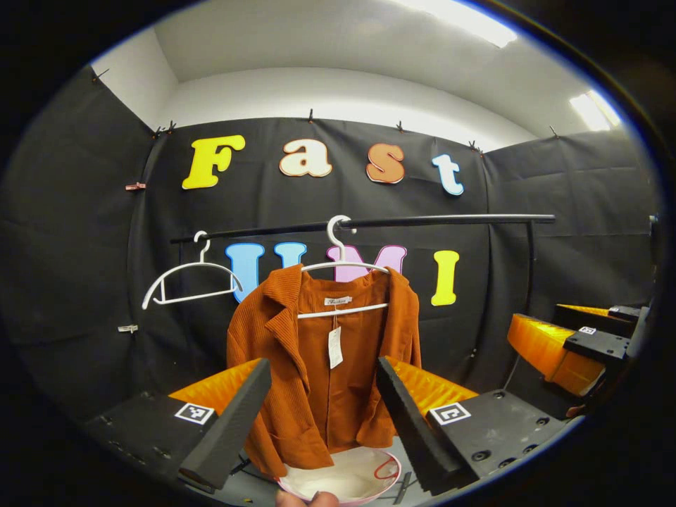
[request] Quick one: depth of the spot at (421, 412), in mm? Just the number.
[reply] 71
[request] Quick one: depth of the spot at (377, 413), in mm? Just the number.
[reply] 425
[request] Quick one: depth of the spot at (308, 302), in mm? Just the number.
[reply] 418
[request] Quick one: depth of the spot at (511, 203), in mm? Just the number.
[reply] 903
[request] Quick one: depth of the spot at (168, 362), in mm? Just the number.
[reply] 716
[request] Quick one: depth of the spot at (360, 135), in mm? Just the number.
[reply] 982
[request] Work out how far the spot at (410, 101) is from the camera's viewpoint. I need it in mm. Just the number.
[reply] 1198
